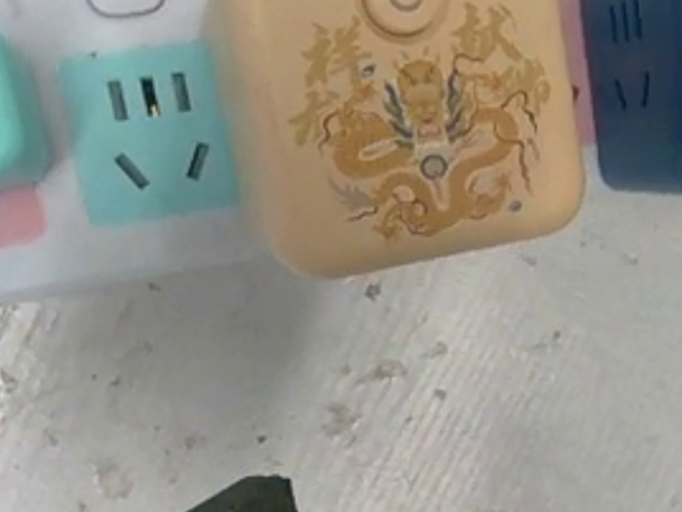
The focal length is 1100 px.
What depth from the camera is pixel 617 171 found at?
255mm

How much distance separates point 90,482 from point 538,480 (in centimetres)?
11.2

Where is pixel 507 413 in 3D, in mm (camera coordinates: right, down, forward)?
(44, 41, 285)

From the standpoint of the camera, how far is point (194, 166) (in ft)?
0.78

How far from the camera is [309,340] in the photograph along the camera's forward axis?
0.908 feet

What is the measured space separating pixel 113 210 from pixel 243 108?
0.06m

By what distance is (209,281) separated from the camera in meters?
0.27

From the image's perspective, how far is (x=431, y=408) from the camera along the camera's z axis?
11.10 inches

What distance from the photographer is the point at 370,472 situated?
0.28m

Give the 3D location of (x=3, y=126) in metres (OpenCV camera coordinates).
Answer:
(-0.051, -0.020, 0.189)

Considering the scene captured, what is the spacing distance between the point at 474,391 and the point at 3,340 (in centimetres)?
11.2

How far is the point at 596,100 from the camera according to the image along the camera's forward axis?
25.8 centimetres

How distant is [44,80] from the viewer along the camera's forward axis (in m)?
0.23

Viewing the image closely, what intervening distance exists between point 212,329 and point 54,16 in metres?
0.08

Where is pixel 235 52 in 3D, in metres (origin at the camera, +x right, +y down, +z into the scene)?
(-0.016, -0.032, 0.186)

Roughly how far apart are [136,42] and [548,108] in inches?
3.40

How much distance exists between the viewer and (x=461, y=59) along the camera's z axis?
18.8cm

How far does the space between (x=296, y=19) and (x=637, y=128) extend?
0.290 ft
